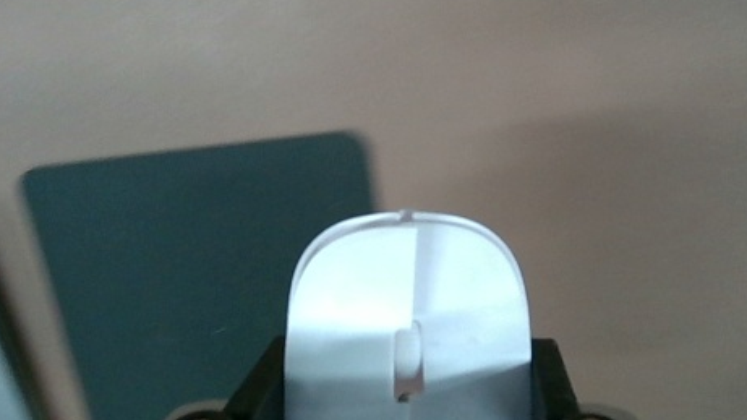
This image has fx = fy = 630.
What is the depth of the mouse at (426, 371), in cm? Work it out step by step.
Real size ≈ 5.2 cm
Edges: (285, 371), (530, 371)
Size in pixels = 530 - 285 = 245 px
Depth = focal length * real size / size in pixels = 630 * 5.2 / 245 = 13.4 cm
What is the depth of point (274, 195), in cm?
28.2
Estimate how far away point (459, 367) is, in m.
0.132
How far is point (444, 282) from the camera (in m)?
0.133
